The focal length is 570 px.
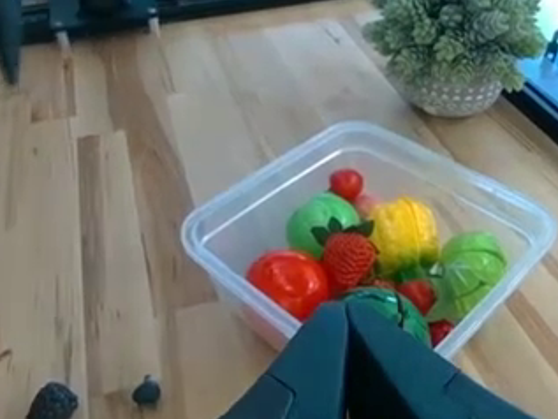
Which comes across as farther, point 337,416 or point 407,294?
point 407,294

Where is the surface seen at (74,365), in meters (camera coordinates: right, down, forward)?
(-0.124, 0.095, 0.348)

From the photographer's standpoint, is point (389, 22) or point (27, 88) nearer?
point (389, 22)

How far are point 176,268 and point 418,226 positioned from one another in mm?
169

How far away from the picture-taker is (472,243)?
34.7cm

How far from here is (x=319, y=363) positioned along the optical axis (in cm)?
7.7

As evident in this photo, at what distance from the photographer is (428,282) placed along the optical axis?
34.4 centimetres

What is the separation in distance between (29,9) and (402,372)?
2.480 ft

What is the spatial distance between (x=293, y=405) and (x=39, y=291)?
371 mm

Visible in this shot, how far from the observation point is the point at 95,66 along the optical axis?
2.096 ft

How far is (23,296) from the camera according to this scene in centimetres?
39.1

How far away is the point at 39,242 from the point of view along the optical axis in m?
0.43

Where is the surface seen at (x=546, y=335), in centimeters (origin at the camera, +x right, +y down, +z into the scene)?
(16.7, 7.9, 35.1)

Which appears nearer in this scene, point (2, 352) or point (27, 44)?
point (2, 352)

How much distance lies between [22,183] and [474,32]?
39.1 centimetres

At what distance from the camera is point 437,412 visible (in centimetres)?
6.3

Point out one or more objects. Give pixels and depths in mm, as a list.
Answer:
- tupperware (374, 252): 354 mm

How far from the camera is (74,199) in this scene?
0.47 metres
